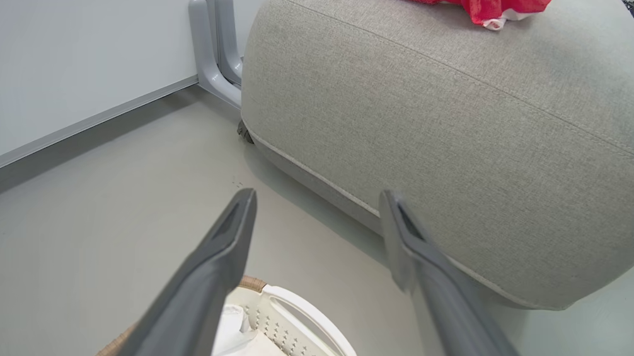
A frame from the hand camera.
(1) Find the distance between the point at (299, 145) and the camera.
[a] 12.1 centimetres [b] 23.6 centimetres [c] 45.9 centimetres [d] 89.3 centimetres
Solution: c
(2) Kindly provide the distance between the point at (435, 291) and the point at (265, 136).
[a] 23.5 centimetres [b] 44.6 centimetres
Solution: b
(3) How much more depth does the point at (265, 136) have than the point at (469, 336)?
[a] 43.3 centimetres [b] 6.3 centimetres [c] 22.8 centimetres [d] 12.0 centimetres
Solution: a
